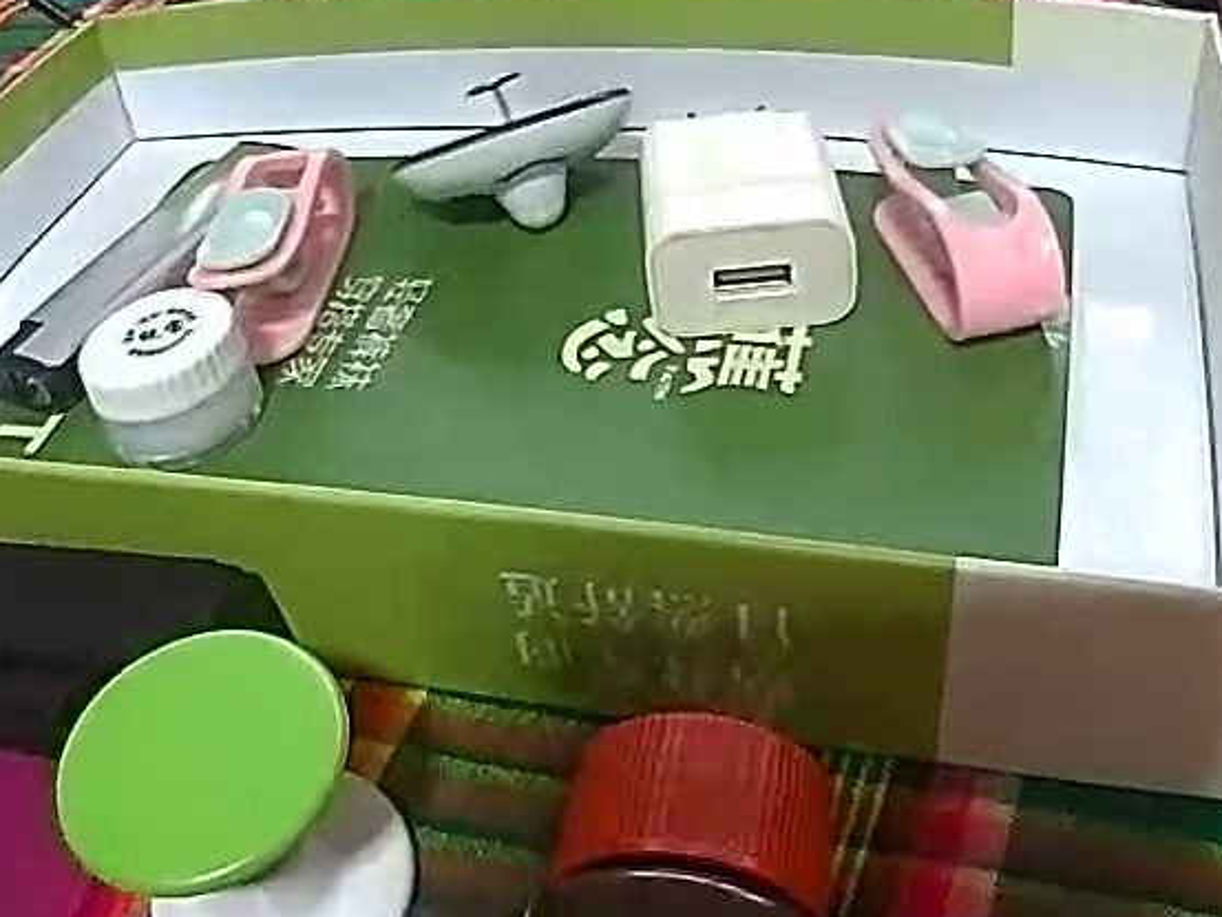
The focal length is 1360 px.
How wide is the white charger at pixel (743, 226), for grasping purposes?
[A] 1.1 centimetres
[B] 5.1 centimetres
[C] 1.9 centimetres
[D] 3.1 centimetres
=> [D]
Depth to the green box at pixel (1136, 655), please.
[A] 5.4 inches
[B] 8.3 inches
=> [A]
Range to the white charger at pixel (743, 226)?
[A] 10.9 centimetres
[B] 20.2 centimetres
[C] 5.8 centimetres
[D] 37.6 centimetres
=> [B]
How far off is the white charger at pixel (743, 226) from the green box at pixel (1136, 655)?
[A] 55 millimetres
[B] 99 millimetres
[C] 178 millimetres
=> [B]
